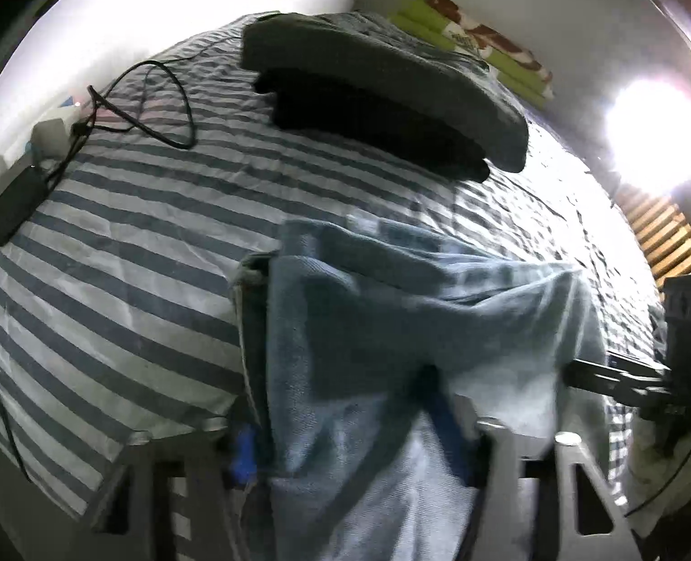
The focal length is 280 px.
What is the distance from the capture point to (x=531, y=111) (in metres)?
0.799

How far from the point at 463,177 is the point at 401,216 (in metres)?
0.103

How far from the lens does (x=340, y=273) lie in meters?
0.093

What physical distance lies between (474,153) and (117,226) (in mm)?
284

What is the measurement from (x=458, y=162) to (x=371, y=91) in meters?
0.104

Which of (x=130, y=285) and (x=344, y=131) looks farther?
(x=344, y=131)

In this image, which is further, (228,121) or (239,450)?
(228,121)

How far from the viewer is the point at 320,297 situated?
9.0 cm

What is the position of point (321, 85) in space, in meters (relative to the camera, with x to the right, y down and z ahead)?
(-0.020, -0.158, 0.186)

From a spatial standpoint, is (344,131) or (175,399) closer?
(175,399)

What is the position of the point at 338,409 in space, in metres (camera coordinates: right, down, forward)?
(-0.003, 0.047, 0.093)

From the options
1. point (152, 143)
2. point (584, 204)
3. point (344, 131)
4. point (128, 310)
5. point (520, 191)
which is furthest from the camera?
point (584, 204)

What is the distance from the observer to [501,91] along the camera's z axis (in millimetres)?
184

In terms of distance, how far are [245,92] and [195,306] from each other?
0.777ft

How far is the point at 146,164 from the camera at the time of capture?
0.153m

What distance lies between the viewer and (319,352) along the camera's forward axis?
0.091 m

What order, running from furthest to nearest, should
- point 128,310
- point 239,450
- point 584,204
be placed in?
point 584,204 > point 128,310 > point 239,450

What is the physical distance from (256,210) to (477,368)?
149 millimetres

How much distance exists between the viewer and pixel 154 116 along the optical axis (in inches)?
7.10

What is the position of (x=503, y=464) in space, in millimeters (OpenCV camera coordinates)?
(39, 46, 50)

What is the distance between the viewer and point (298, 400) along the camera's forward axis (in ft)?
0.279

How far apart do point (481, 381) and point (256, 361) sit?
0.103 metres

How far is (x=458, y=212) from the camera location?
0.217 m
